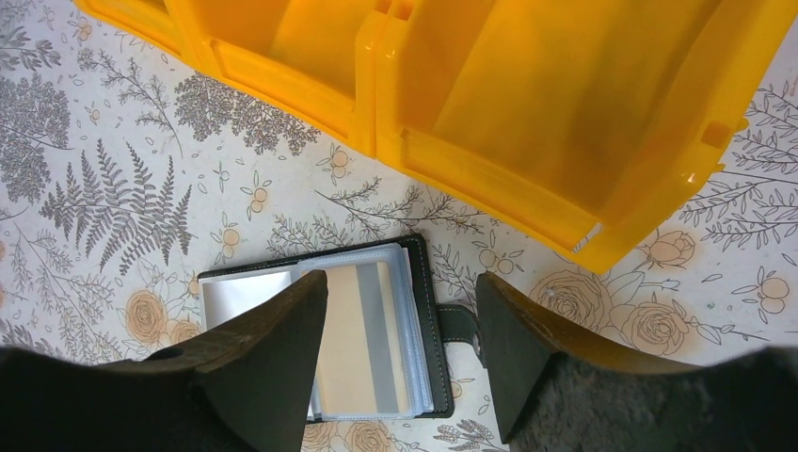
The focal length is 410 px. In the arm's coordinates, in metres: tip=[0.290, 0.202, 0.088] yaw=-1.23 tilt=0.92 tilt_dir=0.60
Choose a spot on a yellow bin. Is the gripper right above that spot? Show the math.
Yellow bin: pixel (555, 107)
Going straight down, the gripper lands at: (450, 263)
Error right in the picture ≈ 0.057 m
Error up in the picture ≈ 0.082 m
Picture right, in the arm's axes = (cos(yaw), sin(yaw)) = (cos(-1.23), sin(-1.23)) = (0.334, -0.942)
Picture up, in the arm's axes = (-sin(yaw), cos(yaw)) = (0.942, 0.334)
Move = error right · picture right + error up · picture up = 0.057 · (0.334, -0.942) + 0.082 · (0.942, 0.334) = (0.096, -0.026) m
Goal = tip + move = (0.290, 0.202) + (0.096, -0.026) = (0.386, 0.176) m
Distance to move = √(0.096² + (-0.026)²) = 0.099 m
Lined up (within 0.02 m)? 0.099 ≥ 0.02, so no
